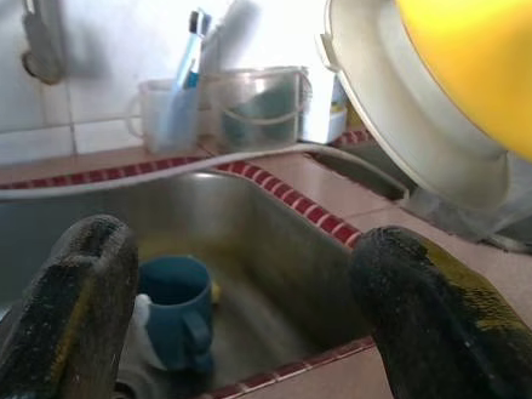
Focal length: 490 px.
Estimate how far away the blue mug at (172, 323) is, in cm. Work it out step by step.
Physical span ≈ 10.9 cm
Endpoints: (171, 256), (173, 370)
Apparent span = sqrt((173 - 171)^2 + (370 - 256)^2) = 114 px
Depth = focal length * physical span / apparent span = 490 * 10.9 / 114 = 46.9 cm
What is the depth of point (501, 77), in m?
0.15
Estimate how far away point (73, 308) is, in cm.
6.7
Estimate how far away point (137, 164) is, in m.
0.56
